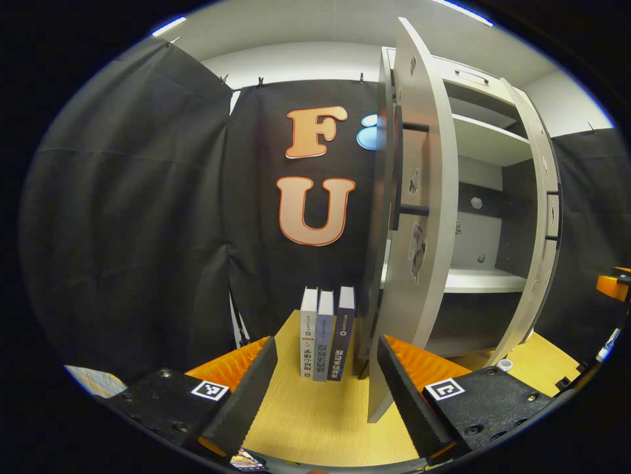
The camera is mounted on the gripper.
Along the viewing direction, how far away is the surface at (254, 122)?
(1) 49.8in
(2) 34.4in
2
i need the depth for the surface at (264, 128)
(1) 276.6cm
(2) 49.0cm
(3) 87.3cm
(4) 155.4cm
3
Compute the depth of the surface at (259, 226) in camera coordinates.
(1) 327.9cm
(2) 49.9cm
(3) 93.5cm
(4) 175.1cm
3
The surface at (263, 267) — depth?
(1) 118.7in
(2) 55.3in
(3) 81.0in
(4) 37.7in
4
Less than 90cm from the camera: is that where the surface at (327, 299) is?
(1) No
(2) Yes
2
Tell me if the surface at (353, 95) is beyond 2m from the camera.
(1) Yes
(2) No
2
